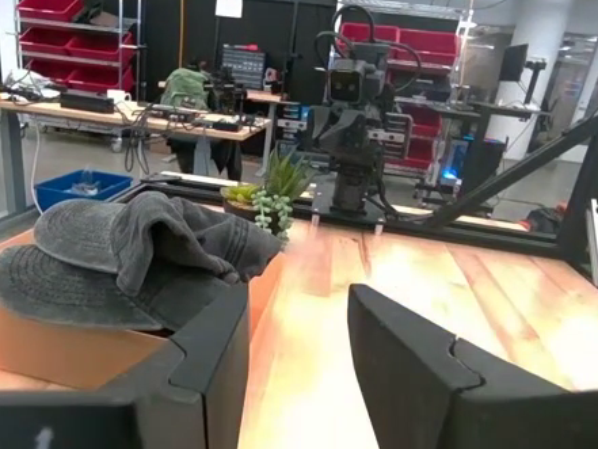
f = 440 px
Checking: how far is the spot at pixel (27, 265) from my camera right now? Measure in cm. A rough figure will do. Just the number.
30
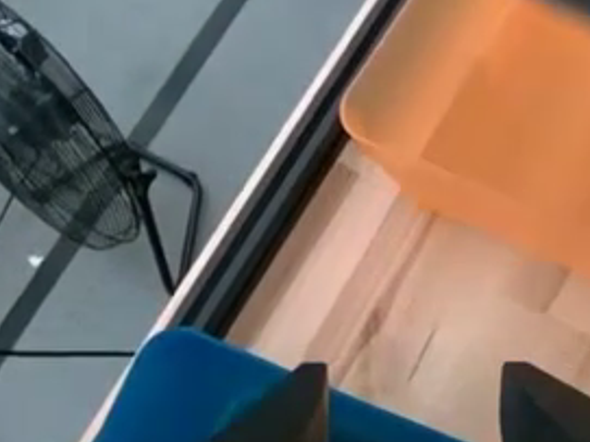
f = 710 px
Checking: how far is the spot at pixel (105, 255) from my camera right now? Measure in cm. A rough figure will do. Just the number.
162
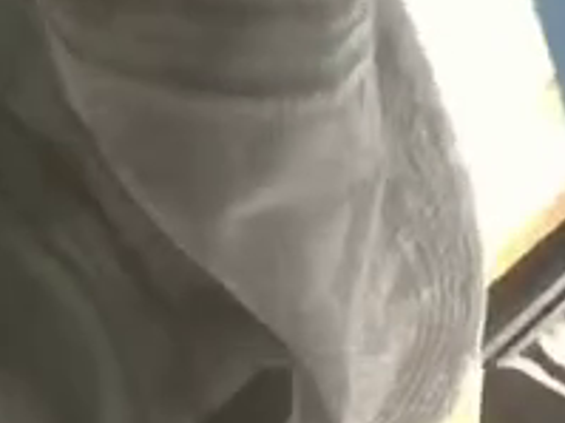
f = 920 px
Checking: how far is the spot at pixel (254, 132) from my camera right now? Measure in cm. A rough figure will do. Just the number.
12
